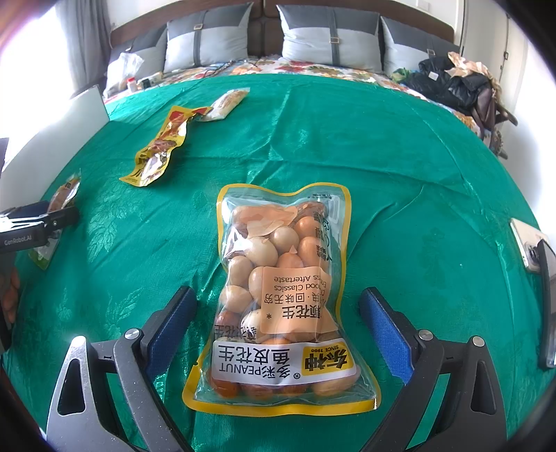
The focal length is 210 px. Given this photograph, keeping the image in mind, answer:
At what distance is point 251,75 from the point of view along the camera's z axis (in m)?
0.404

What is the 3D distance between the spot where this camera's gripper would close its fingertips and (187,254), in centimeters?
6.3

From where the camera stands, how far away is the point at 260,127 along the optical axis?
22.9cm

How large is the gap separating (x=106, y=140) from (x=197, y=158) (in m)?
0.238

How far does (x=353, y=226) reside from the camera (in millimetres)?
143

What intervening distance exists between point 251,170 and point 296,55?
3.591ft

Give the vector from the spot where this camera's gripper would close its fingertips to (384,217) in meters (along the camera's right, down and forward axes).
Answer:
(0.081, -0.047, 0.018)

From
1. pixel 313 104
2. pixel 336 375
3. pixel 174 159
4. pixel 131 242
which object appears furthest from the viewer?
pixel 313 104

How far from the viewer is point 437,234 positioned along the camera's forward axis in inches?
5.41

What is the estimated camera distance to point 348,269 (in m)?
0.124

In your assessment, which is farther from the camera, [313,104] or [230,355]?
[313,104]

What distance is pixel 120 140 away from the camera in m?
0.248

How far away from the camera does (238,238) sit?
0.363 ft

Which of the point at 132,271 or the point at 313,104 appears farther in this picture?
the point at 313,104

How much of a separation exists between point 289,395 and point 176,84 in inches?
25.13

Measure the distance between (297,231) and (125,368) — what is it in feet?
0.316

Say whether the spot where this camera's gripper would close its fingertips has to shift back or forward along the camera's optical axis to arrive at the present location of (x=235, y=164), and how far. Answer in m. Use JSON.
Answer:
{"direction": "forward", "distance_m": 0.056}

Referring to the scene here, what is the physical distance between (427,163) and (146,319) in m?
0.301

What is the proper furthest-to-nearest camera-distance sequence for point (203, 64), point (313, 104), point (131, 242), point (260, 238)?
point (203, 64)
point (313, 104)
point (131, 242)
point (260, 238)

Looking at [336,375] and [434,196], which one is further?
[434,196]

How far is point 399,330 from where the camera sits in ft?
0.223

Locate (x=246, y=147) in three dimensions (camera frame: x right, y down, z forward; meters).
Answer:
(-0.030, -0.084, 0.202)

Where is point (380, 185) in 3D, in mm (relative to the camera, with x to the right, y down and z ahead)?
(91, -40, 168)

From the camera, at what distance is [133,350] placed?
5.4cm

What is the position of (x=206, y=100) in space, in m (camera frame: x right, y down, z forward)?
(-0.120, -0.226, 0.307)

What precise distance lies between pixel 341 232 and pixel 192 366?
0.361 feet

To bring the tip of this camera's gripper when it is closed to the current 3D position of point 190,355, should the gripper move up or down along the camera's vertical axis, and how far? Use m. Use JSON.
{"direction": "down", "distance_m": 0.030}
